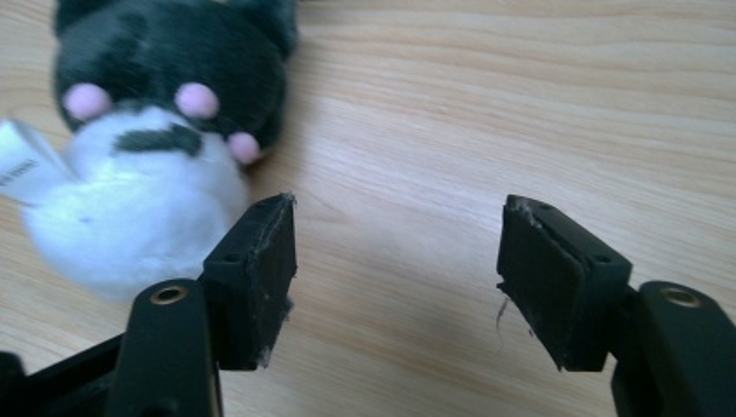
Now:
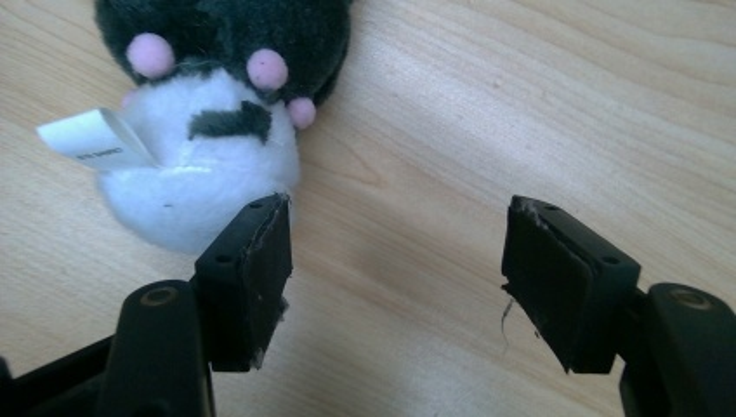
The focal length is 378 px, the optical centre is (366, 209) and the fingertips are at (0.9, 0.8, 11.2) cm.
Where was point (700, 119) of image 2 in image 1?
[657, 102]
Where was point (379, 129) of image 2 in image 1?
[333, 168]
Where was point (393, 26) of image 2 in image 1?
[333, 84]
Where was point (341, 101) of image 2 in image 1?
[294, 151]
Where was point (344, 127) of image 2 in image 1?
[298, 173]
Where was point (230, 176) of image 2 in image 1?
[152, 185]
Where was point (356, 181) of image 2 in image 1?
[319, 221]
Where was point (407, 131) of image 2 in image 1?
[361, 165]
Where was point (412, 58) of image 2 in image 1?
[355, 104]
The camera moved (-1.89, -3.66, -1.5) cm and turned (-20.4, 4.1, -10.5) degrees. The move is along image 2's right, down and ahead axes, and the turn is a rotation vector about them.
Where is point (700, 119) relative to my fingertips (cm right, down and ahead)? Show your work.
Same point in image 1: (657, 102)
Lens distortion: small
Without the rotation = (657, 102) rotated by (20.4, -4.1, 10.5) degrees = (684, 9)
Disparity in y = 9 - 119 = -110 px
Pixels from centre = 9 - 209 = -200 px
Depth = (focal length × move down - pixels from centre × move ahead) / disparity = (378 × (-3.66) - (-200) × (-1.5)) / (-110) = (-1383.48 - 300) / (-110) = -1683.48 / (-110) = 15.3 cm
Right of the camera ≈ 13.7 cm
Down from the camera ≈ -3.7 cm
From the fingertips = (right, down, depth) - fingertips = (13.7, -3.7, 15.3) - (0.9, 0.8, 11.2) = (12.8, -4.5, 4.1) cm
Would closing now pinch that exact spot? no
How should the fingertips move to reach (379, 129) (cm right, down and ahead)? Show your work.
Same point in image 1: (333, 168)
Lens distortion: small
Without the rotation = (333, 168) rotated by (20.4, -4.1, 10.5) degrees = (322, 10)
Disparity in y = 10 - 129 = -119 px
Pixels from centre = 10 - 209 = -199 px
Depth = (focal length × move down - pixels from centre × move ahead) / disparity = (378 × (-3.66) - (-199) × (-1.5)) / (-119) = (-1383.48 - 298.5) / (-119) = -1681.98 / (-119) = 14.1 cm
Right of the camera = (x - centre x) × depth / focal length = (379 - 366) × 14.1 / 378 = 0.5 cm
Down from the camera = (y - centre y) × depth / focal length = (129 - 209) × 14.1 / 378 = -3.0 cm
From the fingertips = (right, down, depth) - fingertips = (0.5, -3.0, 14.1) - (0.9, 0.8, 11.2) = (-0.4, -3.8, 2.9) cm
Would closing now pinch that exact spot? no
